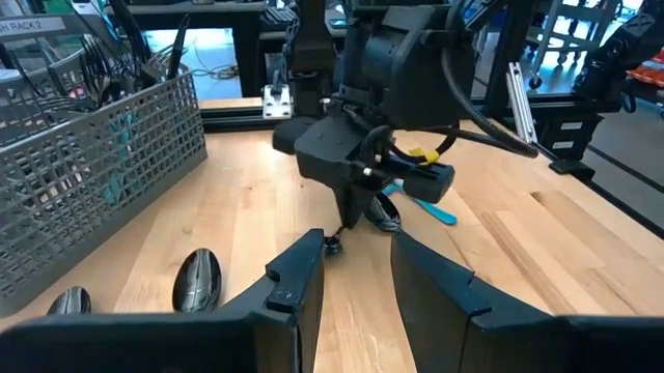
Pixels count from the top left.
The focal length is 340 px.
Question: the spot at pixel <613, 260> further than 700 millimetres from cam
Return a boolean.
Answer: false

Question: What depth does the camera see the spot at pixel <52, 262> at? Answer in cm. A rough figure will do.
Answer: 31 centimetres

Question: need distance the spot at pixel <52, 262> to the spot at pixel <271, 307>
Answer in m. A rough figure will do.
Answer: 0.35 metres

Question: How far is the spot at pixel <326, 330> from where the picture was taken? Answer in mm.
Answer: 273 millimetres

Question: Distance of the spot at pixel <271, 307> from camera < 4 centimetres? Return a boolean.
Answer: false

